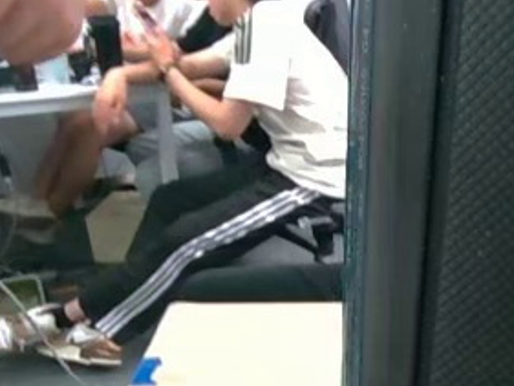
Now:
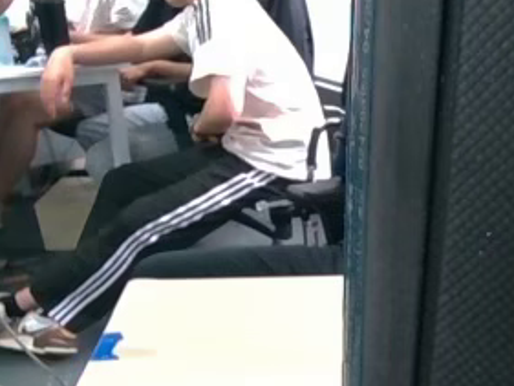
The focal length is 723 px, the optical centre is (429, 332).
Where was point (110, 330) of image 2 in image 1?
[150, 354]
